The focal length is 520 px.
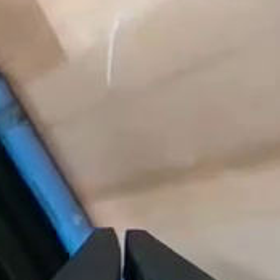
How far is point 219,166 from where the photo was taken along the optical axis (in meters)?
0.101

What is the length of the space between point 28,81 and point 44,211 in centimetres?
3.3

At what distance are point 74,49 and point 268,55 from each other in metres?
0.041

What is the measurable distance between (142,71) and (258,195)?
3.1 centimetres

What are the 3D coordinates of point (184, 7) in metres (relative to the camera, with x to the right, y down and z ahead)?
(0.007, -0.022, 0.090)

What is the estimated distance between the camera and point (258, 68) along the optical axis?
3.43 inches

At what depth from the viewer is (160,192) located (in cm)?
11.3

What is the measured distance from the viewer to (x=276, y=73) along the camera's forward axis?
8.6 centimetres

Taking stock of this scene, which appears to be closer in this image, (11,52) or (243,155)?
(243,155)

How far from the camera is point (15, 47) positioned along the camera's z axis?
0.393ft

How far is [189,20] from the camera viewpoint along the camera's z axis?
9.0cm

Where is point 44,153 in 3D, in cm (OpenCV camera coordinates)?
(-2.4, 0.3, 12.6)

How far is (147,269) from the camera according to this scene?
0.280ft

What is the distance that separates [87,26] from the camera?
104 mm
